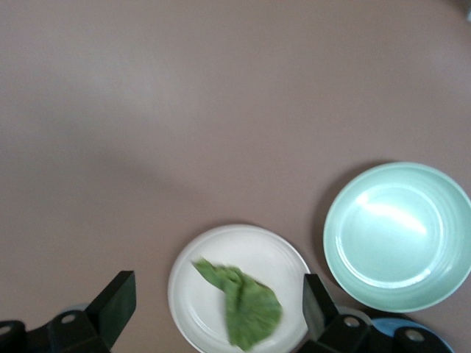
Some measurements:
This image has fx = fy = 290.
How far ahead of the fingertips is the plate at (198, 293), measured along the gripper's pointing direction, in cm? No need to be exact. About 23 centimeters
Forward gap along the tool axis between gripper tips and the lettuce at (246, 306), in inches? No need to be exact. About 8 inches
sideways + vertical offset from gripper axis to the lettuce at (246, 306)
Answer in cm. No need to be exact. Right 2 centimeters, down 13 centimeters
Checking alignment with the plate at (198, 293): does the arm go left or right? Left
